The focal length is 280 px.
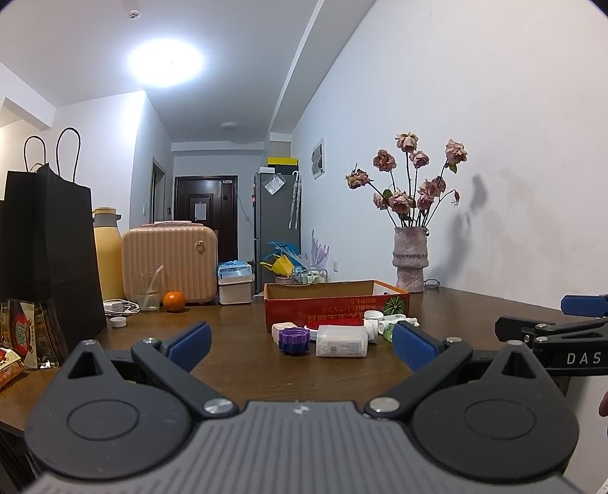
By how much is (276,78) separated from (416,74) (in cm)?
207.1

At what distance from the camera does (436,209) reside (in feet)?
3.673

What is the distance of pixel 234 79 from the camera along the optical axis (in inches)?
104.34

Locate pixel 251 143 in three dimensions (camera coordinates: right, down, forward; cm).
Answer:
(-92.7, -197.3, 476.7)

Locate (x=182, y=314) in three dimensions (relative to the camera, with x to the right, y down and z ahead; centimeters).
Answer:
(-32.5, 16.4, 70.3)

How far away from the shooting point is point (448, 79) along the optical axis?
91.4 centimetres

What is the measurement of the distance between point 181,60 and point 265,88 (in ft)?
3.576

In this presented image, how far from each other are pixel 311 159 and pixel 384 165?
2221 millimetres

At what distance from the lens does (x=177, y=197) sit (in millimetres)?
4774

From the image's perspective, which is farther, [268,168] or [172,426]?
[268,168]

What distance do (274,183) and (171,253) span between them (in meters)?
2.815

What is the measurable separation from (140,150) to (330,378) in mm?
3425

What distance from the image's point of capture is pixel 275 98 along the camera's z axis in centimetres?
321.2

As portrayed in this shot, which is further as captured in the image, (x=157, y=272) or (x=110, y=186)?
(x=110, y=186)

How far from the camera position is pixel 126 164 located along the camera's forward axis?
2.548 metres

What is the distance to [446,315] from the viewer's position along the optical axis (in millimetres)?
651

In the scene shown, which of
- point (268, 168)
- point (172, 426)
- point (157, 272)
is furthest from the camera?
point (268, 168)

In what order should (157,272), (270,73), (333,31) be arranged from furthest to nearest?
(270,73), (333,31), (157,272)

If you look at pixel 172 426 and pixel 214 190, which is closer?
pixel 172 426

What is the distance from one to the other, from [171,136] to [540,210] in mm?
4912

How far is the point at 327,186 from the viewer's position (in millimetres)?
2541

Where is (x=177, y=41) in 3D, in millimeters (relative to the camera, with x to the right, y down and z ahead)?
(-1120, -1883, 1814)

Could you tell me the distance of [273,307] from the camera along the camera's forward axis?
579 millimetres
